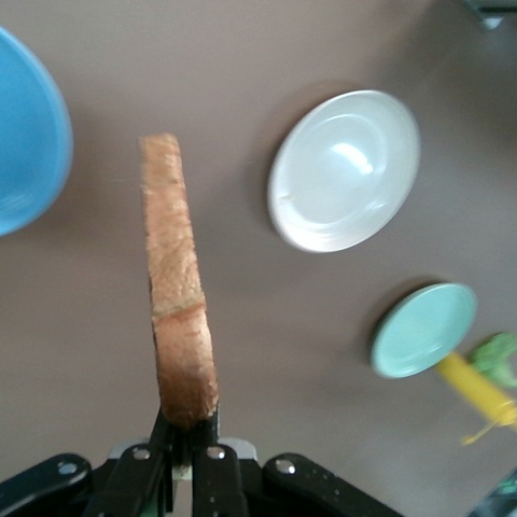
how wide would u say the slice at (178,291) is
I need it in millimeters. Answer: 16 millimeters.
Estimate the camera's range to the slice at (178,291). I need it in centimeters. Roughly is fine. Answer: 13 centimeters.
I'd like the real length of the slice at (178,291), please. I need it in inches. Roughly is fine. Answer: 4 inches.
